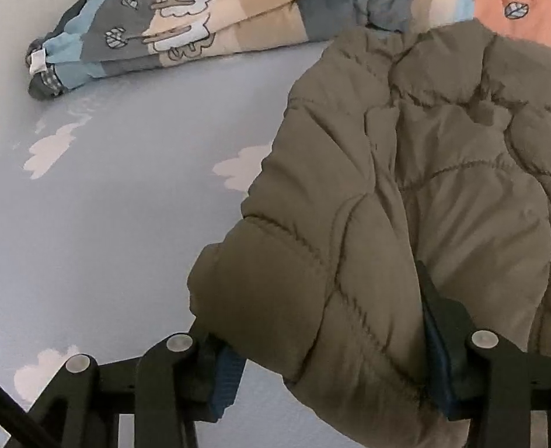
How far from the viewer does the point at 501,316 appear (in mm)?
101

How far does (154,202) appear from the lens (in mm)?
366

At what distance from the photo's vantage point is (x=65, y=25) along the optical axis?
59.5cm

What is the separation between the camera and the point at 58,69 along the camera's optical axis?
591 millimetres

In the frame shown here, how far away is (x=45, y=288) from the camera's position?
0.32 m

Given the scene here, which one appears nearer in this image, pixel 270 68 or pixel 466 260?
pixel 466 260

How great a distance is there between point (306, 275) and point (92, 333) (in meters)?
0.27

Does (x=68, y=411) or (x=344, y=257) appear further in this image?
(x=344, y=257)

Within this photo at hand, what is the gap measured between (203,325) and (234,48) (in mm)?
549

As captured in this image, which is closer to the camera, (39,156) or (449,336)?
(449,336)

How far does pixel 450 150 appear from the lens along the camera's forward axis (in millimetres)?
144

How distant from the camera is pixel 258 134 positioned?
0.40 meters

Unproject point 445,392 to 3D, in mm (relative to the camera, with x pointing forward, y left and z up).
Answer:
(66, -35, -38)

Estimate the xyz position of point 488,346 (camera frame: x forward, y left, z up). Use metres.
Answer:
(0.067, -0.046, -0.029)

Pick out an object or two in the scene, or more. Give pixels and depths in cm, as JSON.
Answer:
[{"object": "rolled patchwork blanket", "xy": [334, 10], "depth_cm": 47.7}, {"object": "olive quilted puffer jacket", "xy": [537, 209], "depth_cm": 11.7}, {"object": "light blue bed sheet", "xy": [112, 231], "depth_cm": 35.3}]

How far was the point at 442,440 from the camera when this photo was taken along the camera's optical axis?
8.4cm

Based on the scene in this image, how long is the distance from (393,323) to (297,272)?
0.03m

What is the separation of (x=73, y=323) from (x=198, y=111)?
0.31m
